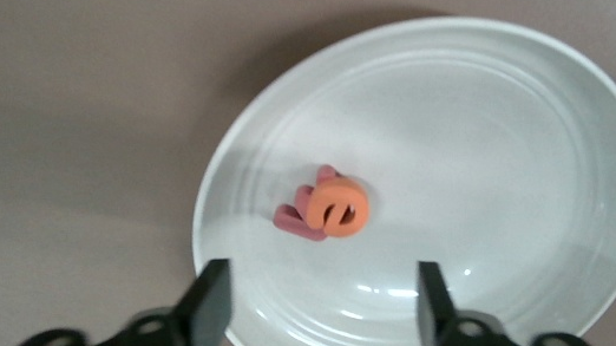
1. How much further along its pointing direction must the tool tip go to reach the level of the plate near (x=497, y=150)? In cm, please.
4.3cm
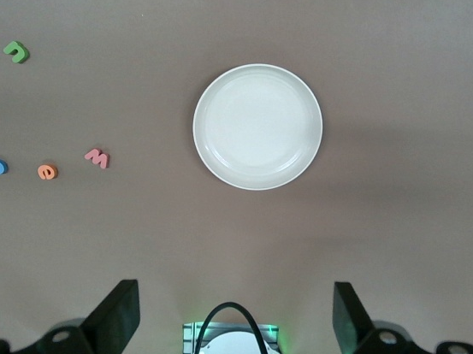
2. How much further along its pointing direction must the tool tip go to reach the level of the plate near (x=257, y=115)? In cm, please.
36.9cm
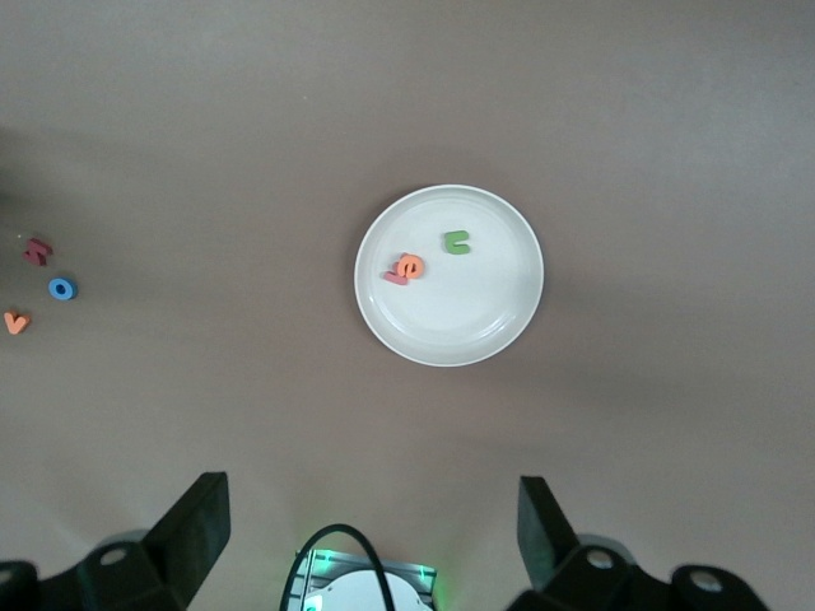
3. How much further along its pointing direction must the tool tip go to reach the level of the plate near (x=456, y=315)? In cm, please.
39.1cm
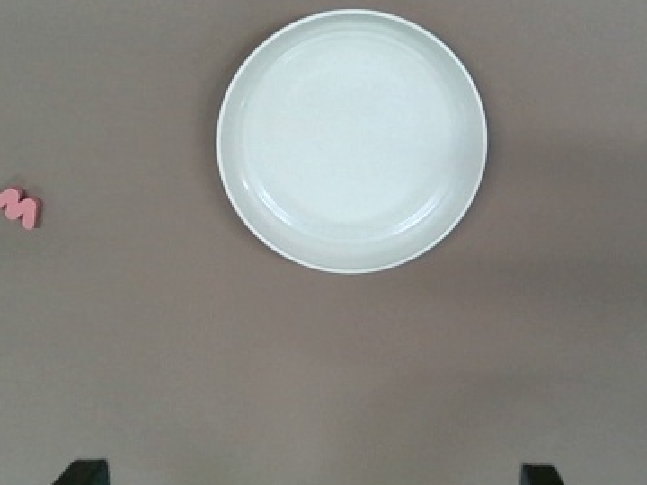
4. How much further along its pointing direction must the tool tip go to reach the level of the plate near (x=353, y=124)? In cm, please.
37.3cm
